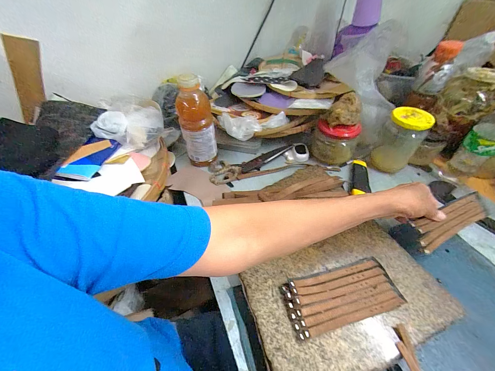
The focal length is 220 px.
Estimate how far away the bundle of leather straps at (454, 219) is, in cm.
34.2
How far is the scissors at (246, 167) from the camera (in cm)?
54.6
